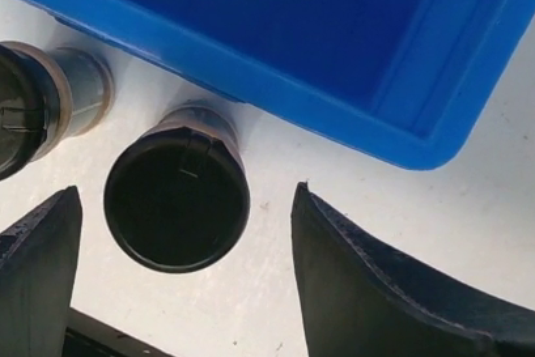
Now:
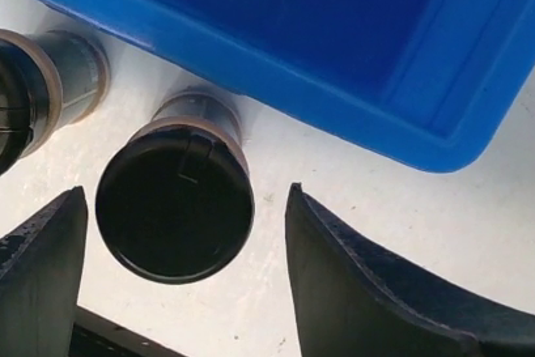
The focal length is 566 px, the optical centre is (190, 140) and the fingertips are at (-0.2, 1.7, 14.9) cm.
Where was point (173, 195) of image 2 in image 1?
[174, 188]
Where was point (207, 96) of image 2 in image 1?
[206, 108]
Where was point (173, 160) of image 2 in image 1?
[174, 156]
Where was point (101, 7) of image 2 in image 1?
[110, 20]
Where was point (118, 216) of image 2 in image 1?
[122, 206]
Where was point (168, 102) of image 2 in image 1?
[168, 114]
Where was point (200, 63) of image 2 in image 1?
[201, 72]
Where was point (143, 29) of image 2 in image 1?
[148, 40]
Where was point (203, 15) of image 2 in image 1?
[202, 33]
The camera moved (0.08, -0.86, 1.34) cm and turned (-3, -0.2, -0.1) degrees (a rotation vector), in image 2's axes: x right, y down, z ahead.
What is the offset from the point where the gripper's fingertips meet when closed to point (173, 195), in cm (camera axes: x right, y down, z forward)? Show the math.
Match in image 1: (174, 188)
Lens distortion: small
Corrected for the turn = (174, 188) rotated by (3, 0.2, 0.1) degrees = (176, 158)
Disparity in y = 158 - 195 = -37 px
Pixels from centre = 158 - 140 = 18 px
Depth = (focal length · move down - pixels from centre · move ahead) / disparity = (566 · (-0.86) - 18 · 1.34) / (-37) = (-486.76 - 24.12) / (-37) = -510.88 / (-37) = 13.8 cm
Right of the camera = (x - centre x) · depth / focal length = (173 - 190) · 13.8 / 566 = -0.4 cm
Down from the camera = (y - centre y) · depth / focal length = (195 - 140) · 13.8 / 566 = 1.3 cm
From the fingertips = (right, down, depth) - fingertips = (-0.4, 1.3, 13.8) - (-0.2, 1.7, 14.9) = (-0.2, -0.4, -1.1) cm
Would closing now pinch that exact spot? maybe
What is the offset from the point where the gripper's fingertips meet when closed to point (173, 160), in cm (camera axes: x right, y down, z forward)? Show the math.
Match in image 1: (174, 156)
Lens distortion: small
Corrected for the turn = (174, 156) rotated by (3, 0.2, 0.1) degrees = (176, 126)
Disparity in y = 126 - 160 = -34 px
Pixels from centre = 126 - 140 = -14 px
Depth = (focal length · move down - pixels from centre · move ahead) / disparity = (566 · (-0.86) - (-14) · 1.34) / (-34) = (-486.76 - (-18.76)) / (-34) = -468 / (-34) = 13.8 cm
Right of the camera = (x - centre x) · depth / focal length = (173 - 190) · 13.8 / 566 = -0.4 cm
Down from the camera = (y - centre y) · depth / focal length = (160 - 140) · 13.8 / 566 = 0.5 cm
From the fingertips = (right, down, depth) - fingertips = (-0.4, 0.5, 13.8) - (-0.2, 1.7, 14.9) = (-0.2, -1.2, -1.1) cm
Would closing now pinch that exact spot? maybe
